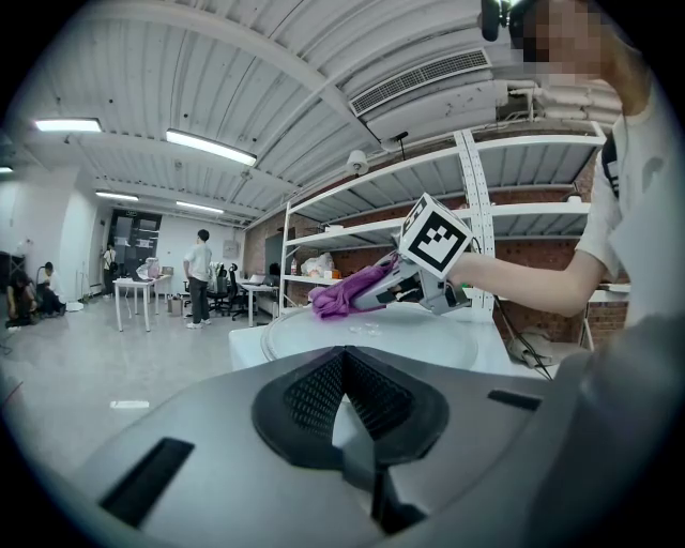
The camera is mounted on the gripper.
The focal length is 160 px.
depth at point [284, 169] = 264 centimetres.
depth of point [333, 232] = 141 centimetres.
point [272, 195] ↔ point [234, 323] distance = 310 centimetres.
point [192, 253] distance from lens = 213 centimetres.
farther target (point [272, 195], point [234, 323]) = Point [272, 195].
point [333, 232] ↔ point [284, 169] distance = 221 centimetres.
